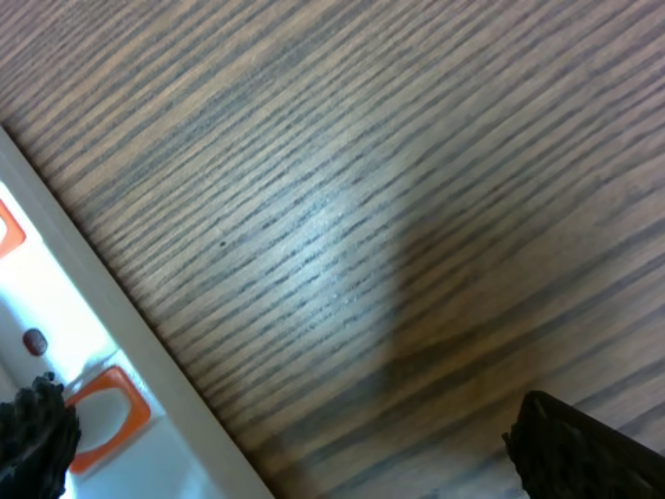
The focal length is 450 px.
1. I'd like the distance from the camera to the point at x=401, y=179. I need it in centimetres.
11.4 cm
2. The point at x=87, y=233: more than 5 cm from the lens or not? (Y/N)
Y
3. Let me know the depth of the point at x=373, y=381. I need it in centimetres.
11.4 cm
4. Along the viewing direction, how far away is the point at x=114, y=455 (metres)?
0.100 m
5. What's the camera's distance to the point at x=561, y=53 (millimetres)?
109 mm
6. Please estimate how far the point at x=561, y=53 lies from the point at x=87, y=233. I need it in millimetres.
133 mm
